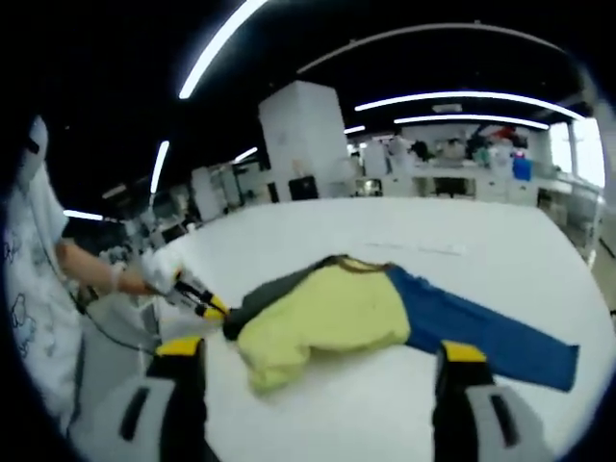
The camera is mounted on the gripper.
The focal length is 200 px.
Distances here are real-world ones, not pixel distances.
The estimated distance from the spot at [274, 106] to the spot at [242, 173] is 12 ft.
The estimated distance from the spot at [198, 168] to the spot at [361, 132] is 17 ft.
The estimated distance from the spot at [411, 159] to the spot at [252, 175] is 16 ft.
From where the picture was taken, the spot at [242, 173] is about 19 ft away.
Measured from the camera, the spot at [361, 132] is 18 ft away.
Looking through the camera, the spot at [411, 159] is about 7 ft away.
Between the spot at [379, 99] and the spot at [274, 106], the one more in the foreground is the spot at [274, 106].
